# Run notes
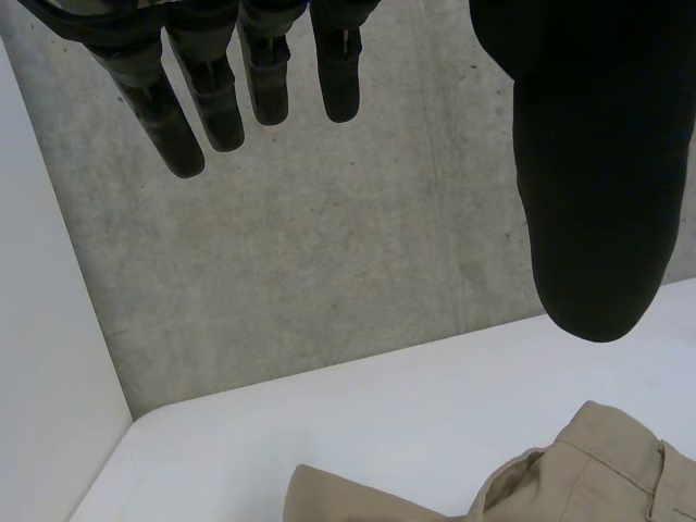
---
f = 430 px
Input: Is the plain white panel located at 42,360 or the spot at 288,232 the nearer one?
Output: the plain white panel located at 42,360
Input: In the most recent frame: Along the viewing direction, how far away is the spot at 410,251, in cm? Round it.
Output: 70 cm
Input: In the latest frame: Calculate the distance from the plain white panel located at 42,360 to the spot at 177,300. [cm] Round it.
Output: 19 cm
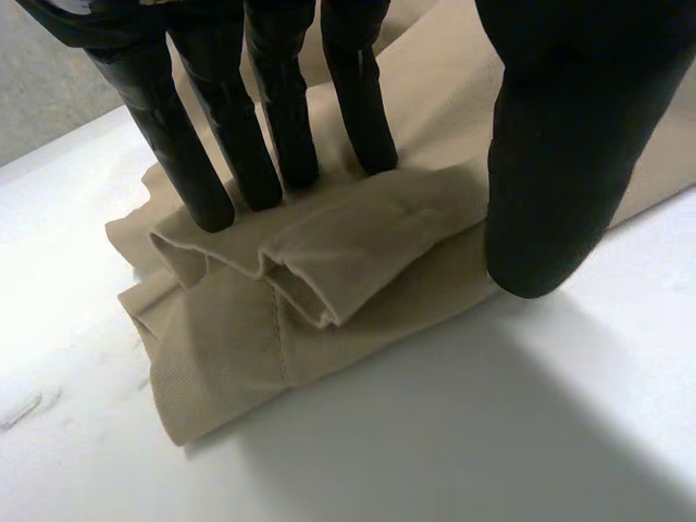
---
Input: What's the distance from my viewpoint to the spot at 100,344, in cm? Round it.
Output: 17 cm
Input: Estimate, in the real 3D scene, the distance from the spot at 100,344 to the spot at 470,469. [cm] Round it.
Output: 15 cm
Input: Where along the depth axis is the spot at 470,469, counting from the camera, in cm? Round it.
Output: 10 cm
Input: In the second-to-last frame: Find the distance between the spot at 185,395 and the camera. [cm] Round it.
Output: 69 cm
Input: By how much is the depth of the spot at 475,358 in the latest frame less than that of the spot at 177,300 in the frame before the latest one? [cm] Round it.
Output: 54 cm
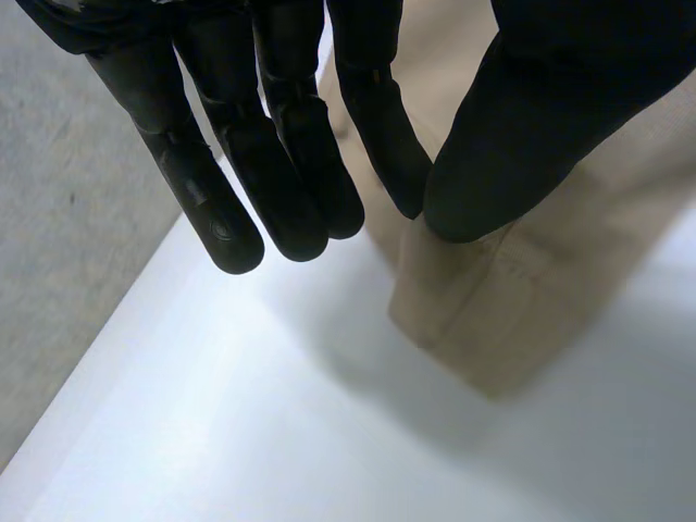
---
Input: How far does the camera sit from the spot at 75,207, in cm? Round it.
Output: 45 cm
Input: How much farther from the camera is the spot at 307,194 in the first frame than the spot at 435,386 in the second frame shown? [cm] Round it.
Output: 54 cm
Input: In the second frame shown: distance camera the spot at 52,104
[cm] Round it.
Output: 58 cm
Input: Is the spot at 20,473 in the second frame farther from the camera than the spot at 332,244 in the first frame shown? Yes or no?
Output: no
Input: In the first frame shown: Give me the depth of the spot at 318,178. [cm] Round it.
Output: 66 cm
